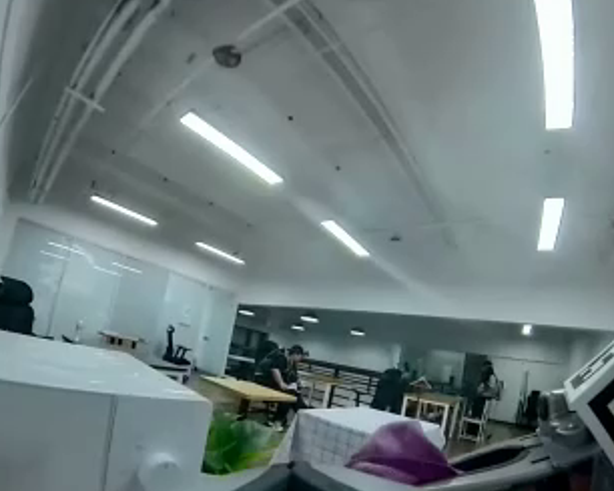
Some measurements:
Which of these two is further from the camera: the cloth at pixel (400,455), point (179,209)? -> point (179,209)
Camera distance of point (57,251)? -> about 4.25 metres
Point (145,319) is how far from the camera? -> about 5.17 metres
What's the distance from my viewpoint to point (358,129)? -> about 3.39 metres
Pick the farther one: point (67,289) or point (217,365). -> point (217,365)
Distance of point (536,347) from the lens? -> about 4.65 metres
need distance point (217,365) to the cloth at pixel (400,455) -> about 6.23 metres
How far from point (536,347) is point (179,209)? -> about 7.20 metres
